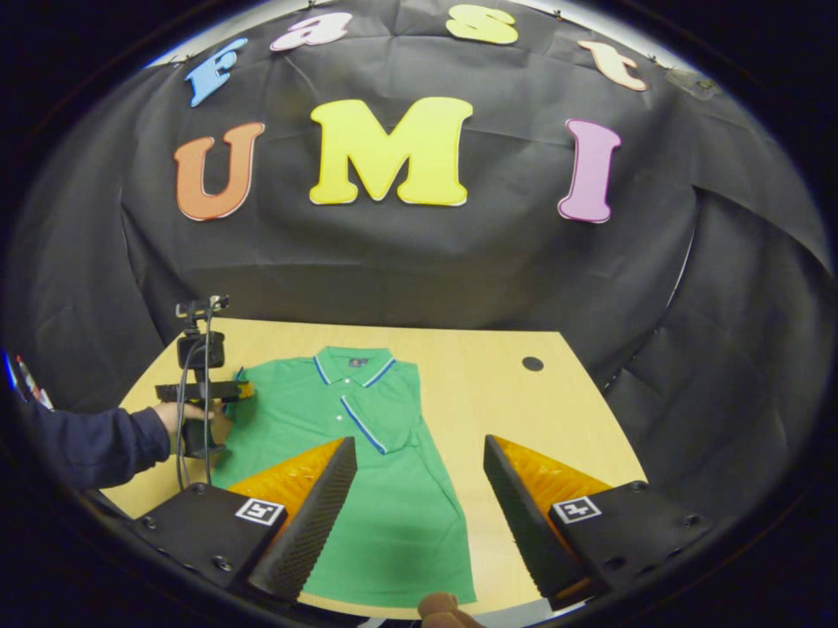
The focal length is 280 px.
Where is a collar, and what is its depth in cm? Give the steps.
Location: (335, 358)
Edges: (316, 365), (388, 369)
Span in pixels = √((388 − 316)² + (369 − 365)²) = 72 px
Actual span ≈ 15.9 cm
Distance = focal length × actual span ÷ span in pixels = 280 × 15.9 ÷ 72 = 61.8 cm
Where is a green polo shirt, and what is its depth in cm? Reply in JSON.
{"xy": [332, 395], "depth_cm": 50.7}
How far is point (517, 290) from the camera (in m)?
0.680
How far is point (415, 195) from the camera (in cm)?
55.6
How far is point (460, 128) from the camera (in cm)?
46.9
